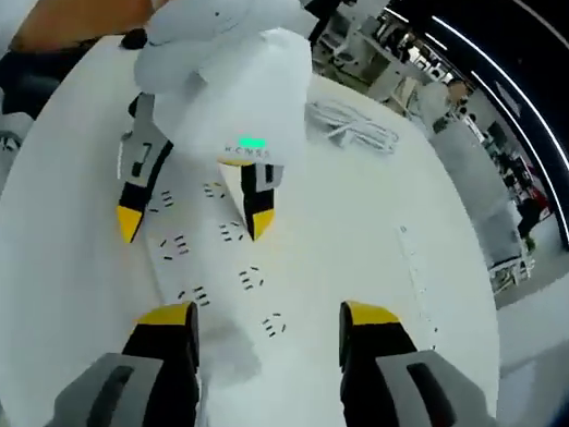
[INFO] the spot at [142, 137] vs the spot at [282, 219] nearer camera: The spot at [142, 137]
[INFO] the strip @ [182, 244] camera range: 0.20 meters
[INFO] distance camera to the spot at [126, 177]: 0.13 meters
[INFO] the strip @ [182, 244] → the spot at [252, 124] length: 0.16 meters
